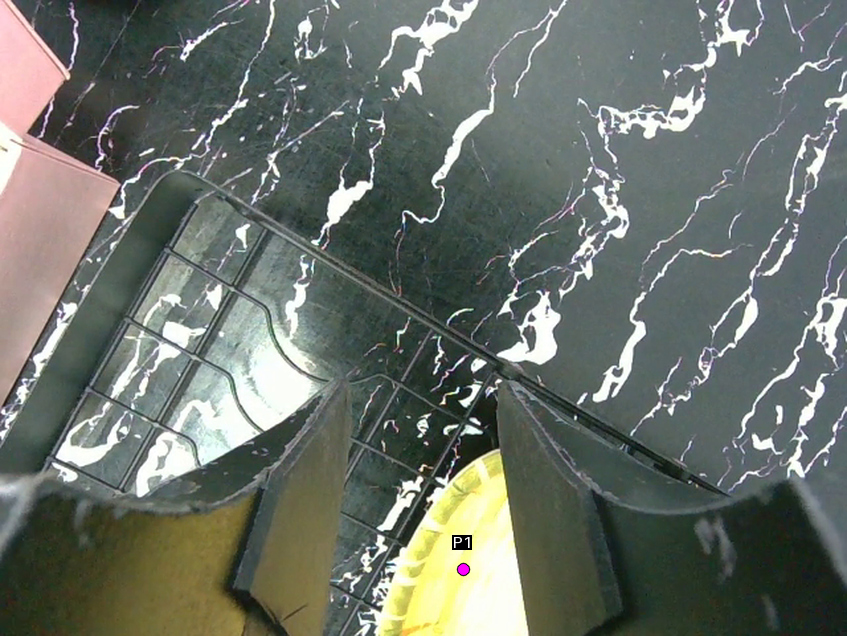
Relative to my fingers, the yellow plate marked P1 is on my right.
